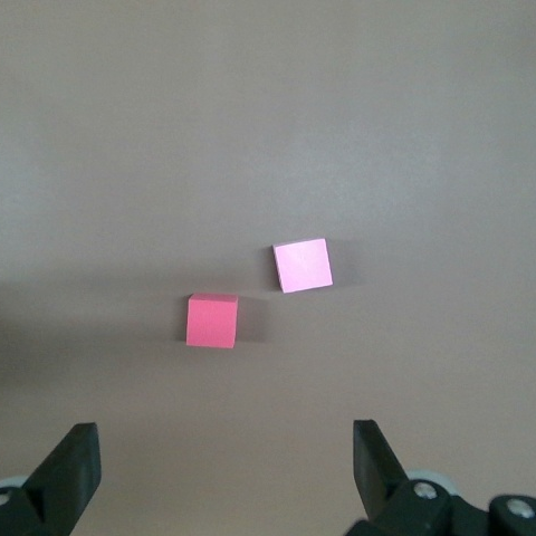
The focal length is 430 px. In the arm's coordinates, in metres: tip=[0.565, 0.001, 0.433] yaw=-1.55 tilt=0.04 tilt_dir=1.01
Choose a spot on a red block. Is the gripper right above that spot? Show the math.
Red block: at (211, 322)
Spot straight below the gripper: (256, 283)
Offset right in the picture ≈ -0.056 m
Offset up in the picture ≈ -0.041 m
Picture right, in the arm's axes = (cos(yaw), sin(yaw)) = (cos(-1.55), sin(-1.55)) = (0.021, -1.000)
Picture up, in the arm's axes = (-sin(yaw), cos(yaw)) = (1.000, 0.021)
Move = offset right × picture right + offset up × picture up = -0.056 × (0.021, -1.000) + (-0.041) × (1.000, 0.021) = (-0.042, 0.055) m
Target = tip + move = (0.565, 0.001) + (-0.042, 0.055) = (0.523, 0.056) m
Length of the move = √((-0.042)² + 0.055²) = 0.069 m
Lined up (within 0.02 m)? 0.069 ≥ 0.02, so no
